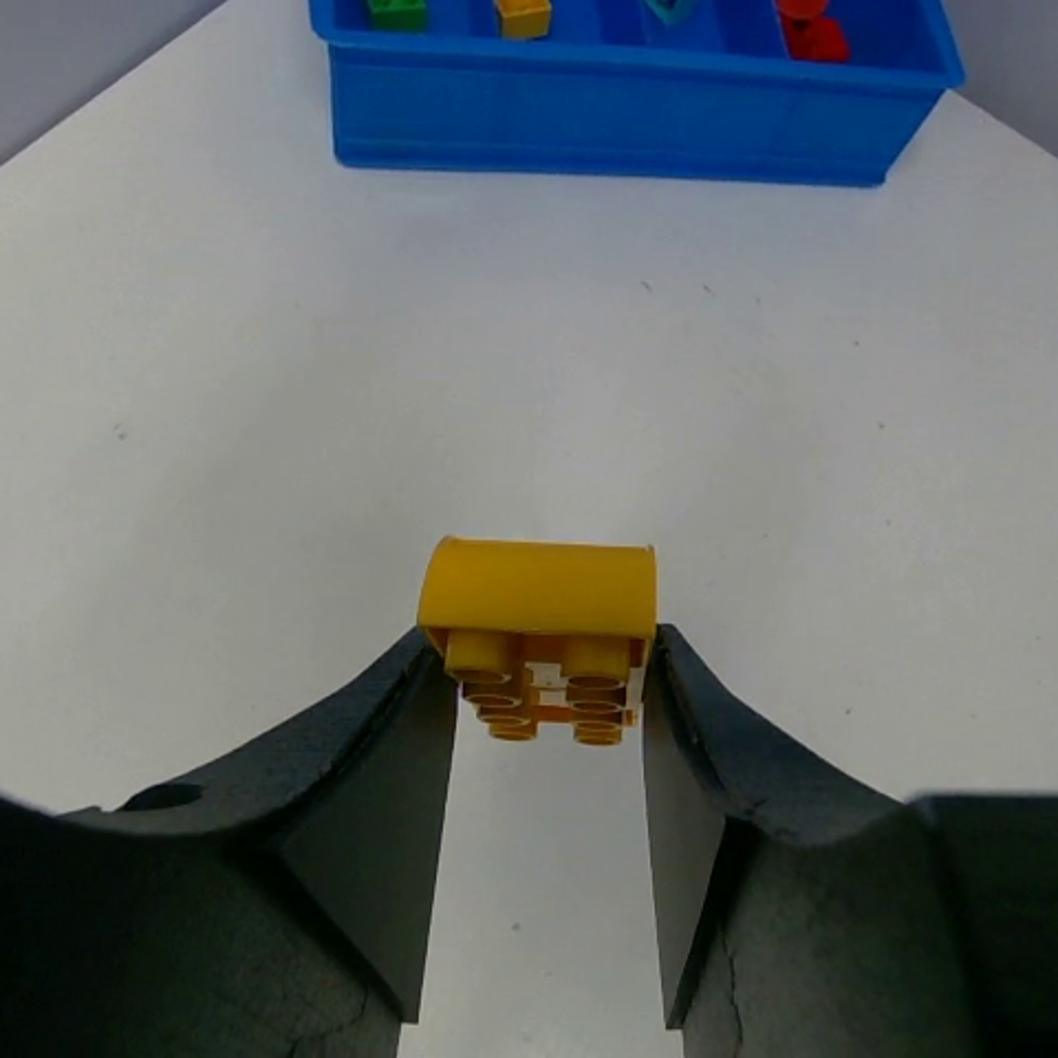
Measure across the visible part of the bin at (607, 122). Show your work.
Real size ≈ 32.9 cm
Edge pixels: (331, 93), (944, 93)
Apparent size = 944 - 331 = 613 px
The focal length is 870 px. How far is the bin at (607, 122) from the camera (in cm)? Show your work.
Distance from the camera = focal length * real size / apparent size = 870 * 32.9 / 613 = 46.7 cm
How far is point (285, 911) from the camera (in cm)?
6.7
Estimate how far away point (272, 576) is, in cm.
38.4
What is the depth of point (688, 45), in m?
0.547
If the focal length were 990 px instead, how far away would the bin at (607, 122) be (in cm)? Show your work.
Distance from the camera = focal length * real size / apparent size = 990 * 32.9 / 613 = 53.1 cm
